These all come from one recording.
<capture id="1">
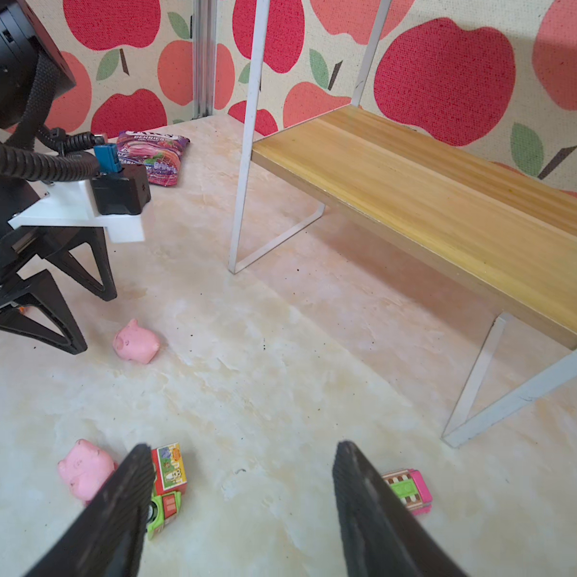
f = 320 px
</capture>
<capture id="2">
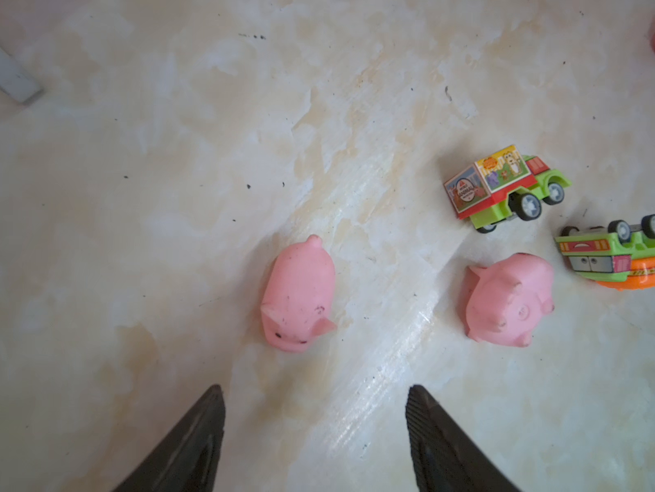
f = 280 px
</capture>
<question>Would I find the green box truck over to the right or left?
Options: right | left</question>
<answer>right</answer>
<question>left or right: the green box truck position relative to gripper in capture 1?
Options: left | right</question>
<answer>left</answer>
